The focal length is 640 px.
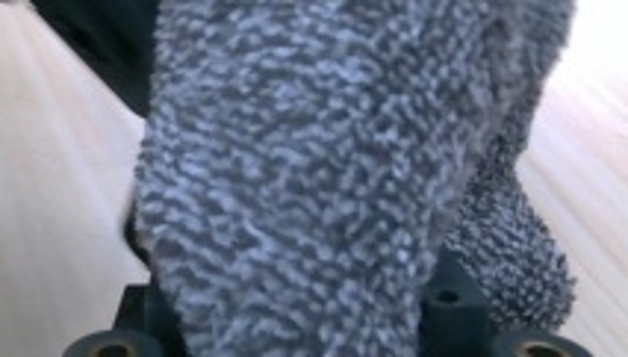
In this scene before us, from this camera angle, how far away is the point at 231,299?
0.235ft

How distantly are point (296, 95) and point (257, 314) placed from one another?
0.082 feet

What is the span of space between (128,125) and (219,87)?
23.7cm

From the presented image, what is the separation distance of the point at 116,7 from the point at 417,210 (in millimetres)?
76

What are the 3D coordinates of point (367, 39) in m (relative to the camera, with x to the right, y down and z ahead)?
(0.006, -0.015, 0.074)

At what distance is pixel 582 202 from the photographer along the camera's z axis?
301mm

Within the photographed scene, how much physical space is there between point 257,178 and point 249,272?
0.01 meters

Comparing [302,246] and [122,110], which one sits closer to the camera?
[302,246]

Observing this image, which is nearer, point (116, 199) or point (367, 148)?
point (367, 148)

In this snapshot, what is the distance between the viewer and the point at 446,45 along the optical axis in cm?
7.7

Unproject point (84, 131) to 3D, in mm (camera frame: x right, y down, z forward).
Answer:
(-109, -22, 293)

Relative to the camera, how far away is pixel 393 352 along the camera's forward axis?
0.240ft

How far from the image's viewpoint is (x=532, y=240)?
11.4 centimetres

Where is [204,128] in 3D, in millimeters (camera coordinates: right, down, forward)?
(-13, -6, 75)

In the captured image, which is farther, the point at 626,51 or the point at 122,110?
the point at 626,51

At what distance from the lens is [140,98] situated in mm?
133

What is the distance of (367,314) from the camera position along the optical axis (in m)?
0.07

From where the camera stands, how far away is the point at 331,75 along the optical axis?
0.07 m

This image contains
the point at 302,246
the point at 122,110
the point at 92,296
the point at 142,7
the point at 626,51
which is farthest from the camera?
the point at 626,51

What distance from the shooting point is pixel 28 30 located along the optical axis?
1.082 ft

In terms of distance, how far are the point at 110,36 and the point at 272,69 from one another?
64mm

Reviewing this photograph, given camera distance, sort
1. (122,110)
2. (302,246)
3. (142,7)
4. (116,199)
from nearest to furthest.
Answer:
(302,246), (142,7), (116,199), (122,110)

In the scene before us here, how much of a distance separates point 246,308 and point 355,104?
0.03 meters
